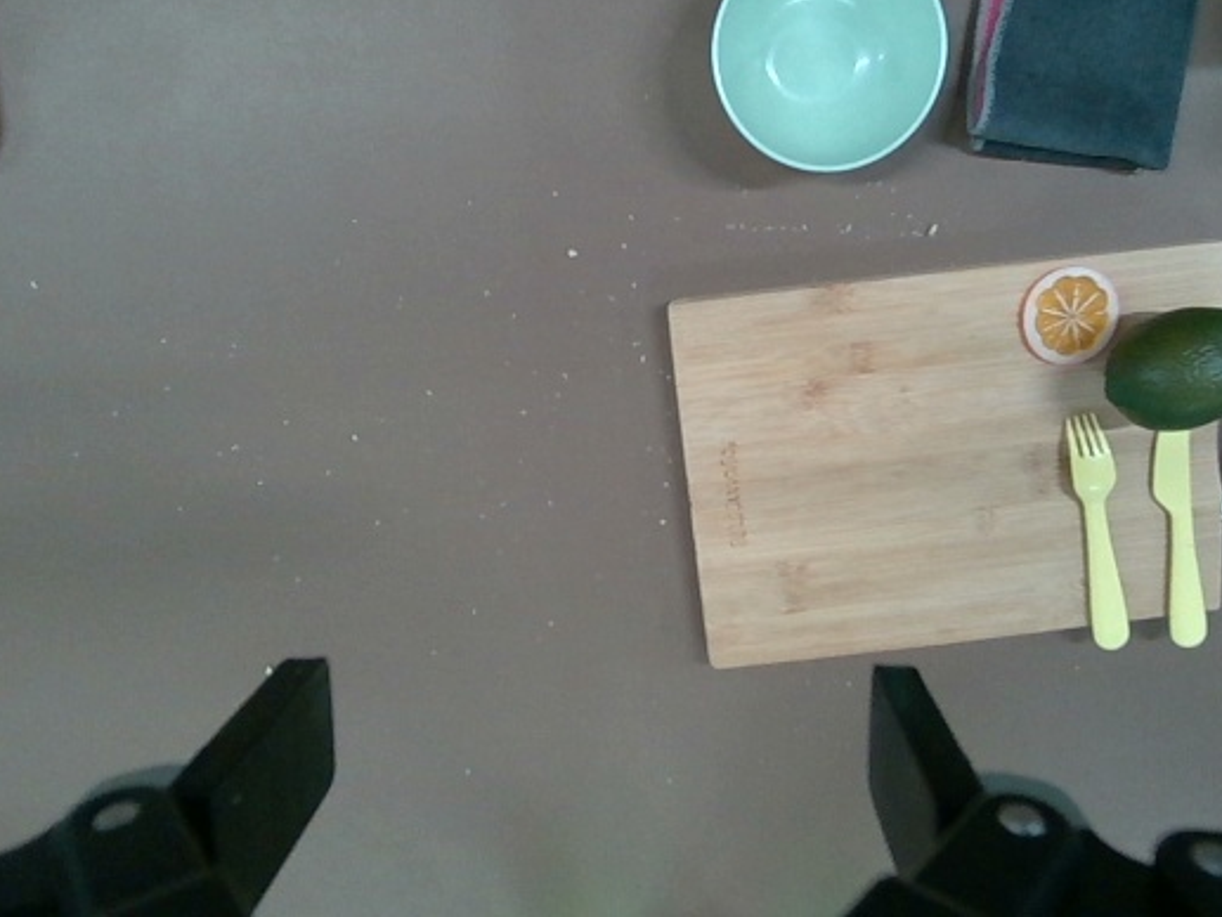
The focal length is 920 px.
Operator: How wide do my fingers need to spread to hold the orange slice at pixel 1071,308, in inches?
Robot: 2.2
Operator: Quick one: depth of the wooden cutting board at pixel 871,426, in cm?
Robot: 54.7
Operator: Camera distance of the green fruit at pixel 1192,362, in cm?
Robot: 48.2
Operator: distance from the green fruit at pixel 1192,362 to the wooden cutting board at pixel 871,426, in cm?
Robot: 17.4
